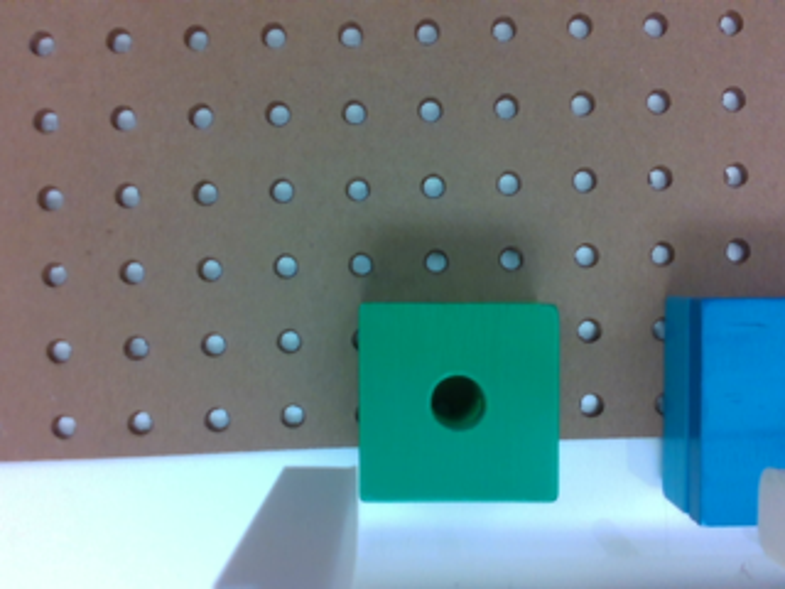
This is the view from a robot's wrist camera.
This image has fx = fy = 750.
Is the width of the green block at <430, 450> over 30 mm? yes
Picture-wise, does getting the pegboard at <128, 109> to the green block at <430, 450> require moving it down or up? down
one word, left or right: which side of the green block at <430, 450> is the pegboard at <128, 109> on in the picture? left
